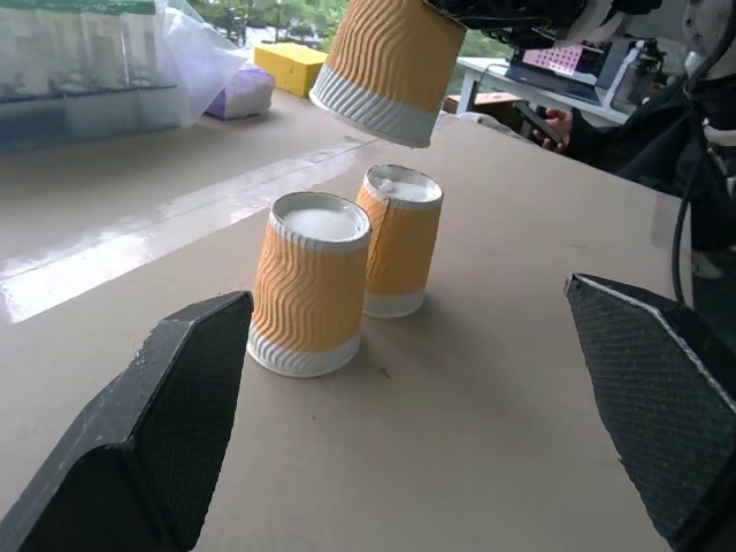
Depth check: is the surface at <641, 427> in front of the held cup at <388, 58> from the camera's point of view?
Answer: Yes
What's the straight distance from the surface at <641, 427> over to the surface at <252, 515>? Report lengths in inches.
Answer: 6.3 in
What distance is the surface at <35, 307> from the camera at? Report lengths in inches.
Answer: 9.6 in
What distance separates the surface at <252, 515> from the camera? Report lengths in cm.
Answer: 18.2 cm
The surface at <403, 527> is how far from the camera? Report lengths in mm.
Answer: 192 mm
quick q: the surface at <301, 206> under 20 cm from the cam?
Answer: No
